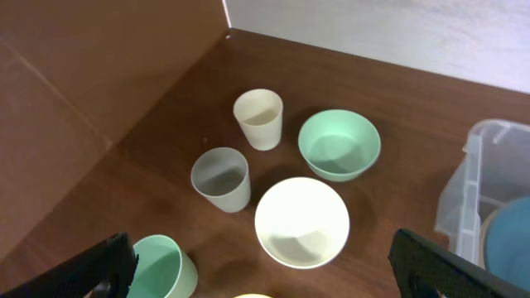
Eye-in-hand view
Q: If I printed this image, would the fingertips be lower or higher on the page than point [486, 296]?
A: higher
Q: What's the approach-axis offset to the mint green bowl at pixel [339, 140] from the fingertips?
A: roughly 34.4 cm
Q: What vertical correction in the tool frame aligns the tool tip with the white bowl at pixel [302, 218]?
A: 18.8 cm down
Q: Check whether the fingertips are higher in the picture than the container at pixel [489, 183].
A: no
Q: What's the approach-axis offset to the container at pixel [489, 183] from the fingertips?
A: roughly 23.0 cm
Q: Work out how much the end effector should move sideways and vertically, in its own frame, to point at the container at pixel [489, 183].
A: 29.8 cm right and 12.4 cm down
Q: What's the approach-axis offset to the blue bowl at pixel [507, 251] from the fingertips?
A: roughly 15.2 cm
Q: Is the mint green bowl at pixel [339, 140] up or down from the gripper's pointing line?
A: down
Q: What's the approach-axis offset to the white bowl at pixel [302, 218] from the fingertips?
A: roughly 23.4 cm
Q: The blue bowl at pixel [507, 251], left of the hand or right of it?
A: right
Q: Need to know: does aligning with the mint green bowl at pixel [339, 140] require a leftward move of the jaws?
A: no
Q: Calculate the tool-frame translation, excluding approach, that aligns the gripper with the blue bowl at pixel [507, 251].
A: 27.5 cm right and 16.6 cm down
